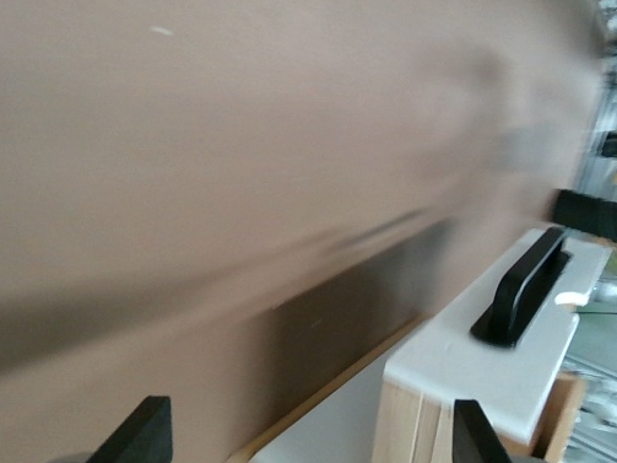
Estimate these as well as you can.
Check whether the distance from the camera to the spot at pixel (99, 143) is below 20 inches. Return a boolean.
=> true
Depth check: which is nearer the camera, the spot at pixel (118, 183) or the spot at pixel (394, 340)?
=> spot at pixel (118, 183)
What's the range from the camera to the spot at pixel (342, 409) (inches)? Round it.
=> 17
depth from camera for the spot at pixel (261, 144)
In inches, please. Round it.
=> 12
